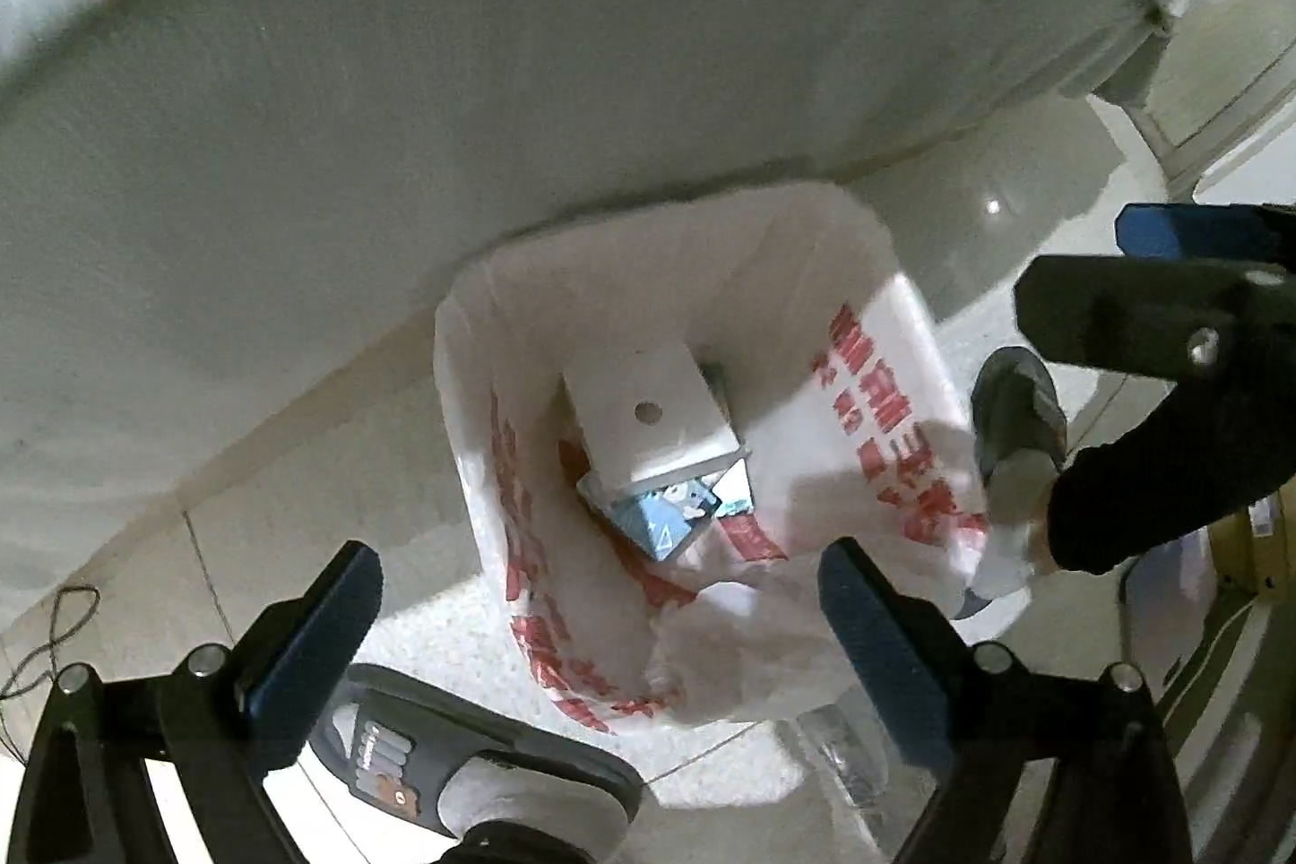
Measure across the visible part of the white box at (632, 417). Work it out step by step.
True span ≈ 9.7 cm
Edge pixels: (582, 433), (711, 393)
Apparent span = √((711 - 582)² + (433 - 393)²) = 135 px
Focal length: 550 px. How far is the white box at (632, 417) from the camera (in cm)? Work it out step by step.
Distance from the camera = focal length × true span / apparent span = 550 × 9.7 / 135 = 39.5 cm
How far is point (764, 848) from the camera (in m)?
0.359
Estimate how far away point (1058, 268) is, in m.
0.068
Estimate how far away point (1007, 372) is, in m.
0.445
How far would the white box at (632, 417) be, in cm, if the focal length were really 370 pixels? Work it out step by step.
Distance from the camera = focal length × true span / apparent span = 370 × 9.7 / 135 = 26.6 cm
